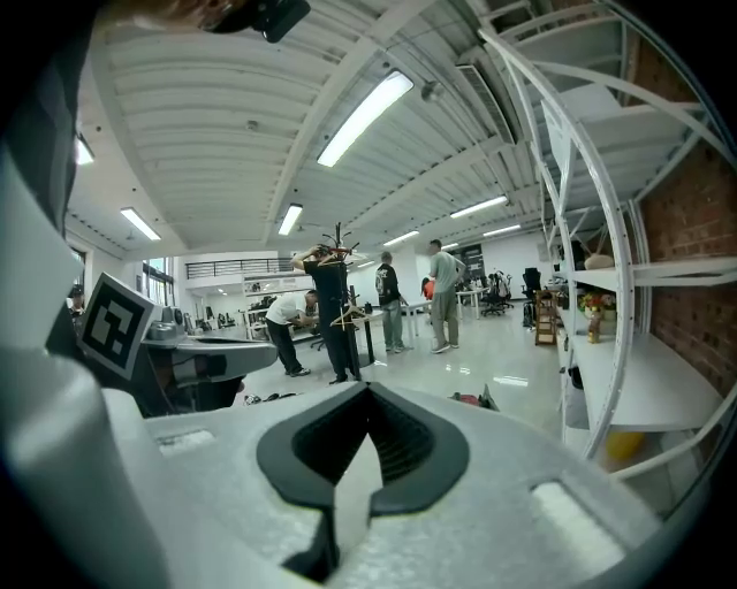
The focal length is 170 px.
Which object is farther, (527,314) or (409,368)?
(527,314)

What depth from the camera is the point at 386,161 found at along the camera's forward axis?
2113 millimetres

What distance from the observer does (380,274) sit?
282.6 centimetres

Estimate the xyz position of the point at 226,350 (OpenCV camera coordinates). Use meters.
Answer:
(-0.132, 0.050, 0.130)

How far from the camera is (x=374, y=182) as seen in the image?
2592 millimetres

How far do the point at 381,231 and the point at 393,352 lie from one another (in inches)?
140.03

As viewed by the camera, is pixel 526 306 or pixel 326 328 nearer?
pixel 326 328

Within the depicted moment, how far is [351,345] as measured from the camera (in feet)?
5.15

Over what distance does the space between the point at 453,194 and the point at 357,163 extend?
2.23 m

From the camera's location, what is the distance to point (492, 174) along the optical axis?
2384mm

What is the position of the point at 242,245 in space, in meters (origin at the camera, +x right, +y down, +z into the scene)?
(-3.225, -1.283, 3.727)

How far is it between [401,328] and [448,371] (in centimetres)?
114.1

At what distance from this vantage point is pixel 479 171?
235.8cm

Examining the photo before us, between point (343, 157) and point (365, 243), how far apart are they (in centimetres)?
320.1

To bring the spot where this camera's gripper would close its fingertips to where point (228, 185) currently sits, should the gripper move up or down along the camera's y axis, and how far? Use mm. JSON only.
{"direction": "up", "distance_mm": 1668}

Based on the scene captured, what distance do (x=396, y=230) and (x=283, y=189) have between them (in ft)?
11.83

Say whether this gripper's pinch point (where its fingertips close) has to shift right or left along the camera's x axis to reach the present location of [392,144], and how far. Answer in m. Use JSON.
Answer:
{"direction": "right", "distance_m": 0.287}

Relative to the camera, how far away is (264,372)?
2.45 m

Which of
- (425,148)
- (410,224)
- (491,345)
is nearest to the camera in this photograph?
(425,148)

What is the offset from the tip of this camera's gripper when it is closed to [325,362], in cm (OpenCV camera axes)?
(-73.2, 105.1, 261.4)

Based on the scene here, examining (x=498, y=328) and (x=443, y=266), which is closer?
(x=443, y=266)

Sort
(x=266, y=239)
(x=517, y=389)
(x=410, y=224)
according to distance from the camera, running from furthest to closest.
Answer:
(x=410, y=224), (x=266, y=239), (x=517, y=389)

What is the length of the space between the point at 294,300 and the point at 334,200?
201.4 cm

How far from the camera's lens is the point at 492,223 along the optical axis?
4535 mm

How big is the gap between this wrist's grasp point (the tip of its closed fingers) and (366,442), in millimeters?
1365

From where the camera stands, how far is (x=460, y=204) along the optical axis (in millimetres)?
3594

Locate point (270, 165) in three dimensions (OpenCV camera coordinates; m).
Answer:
(-1.308, -1.720, 1.768)
